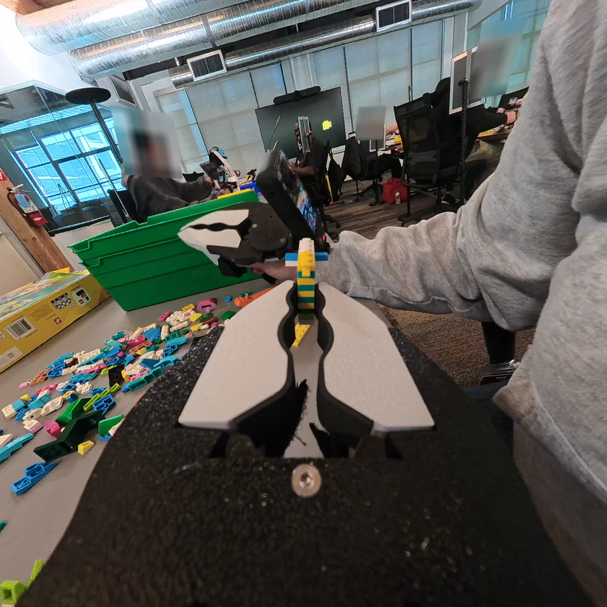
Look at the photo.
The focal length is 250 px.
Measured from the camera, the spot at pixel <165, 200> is 144 centimetres away.
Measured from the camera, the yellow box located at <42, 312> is 42 centimetres away.
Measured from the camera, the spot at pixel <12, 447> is 22 centimetres away.
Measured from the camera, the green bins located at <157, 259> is 41 centimetres away.
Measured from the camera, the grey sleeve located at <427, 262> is 29 centimetres away.
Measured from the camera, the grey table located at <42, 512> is 17 centimetres away.
